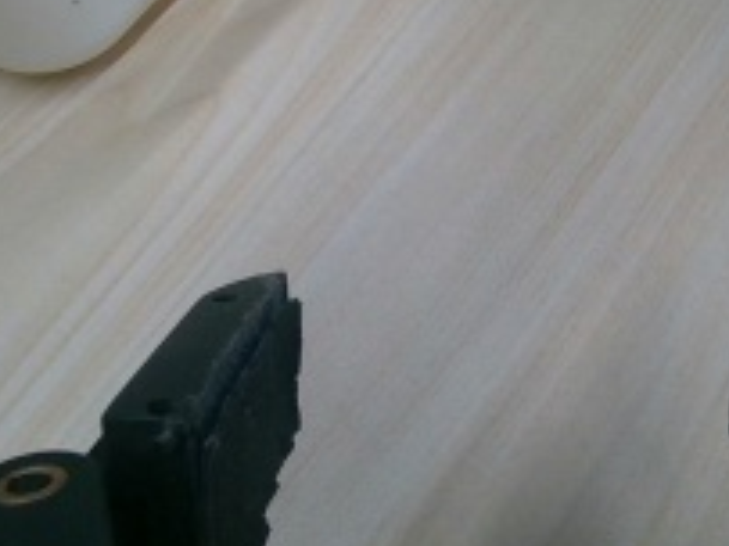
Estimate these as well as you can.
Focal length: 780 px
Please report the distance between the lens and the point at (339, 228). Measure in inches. 6.6 inches
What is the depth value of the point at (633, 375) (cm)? 14.3 centimeters
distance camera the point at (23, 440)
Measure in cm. 15.7 centimeters
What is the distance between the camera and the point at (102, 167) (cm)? 18.6 centimeters
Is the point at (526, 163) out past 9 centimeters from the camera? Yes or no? yes
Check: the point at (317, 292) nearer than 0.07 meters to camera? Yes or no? no
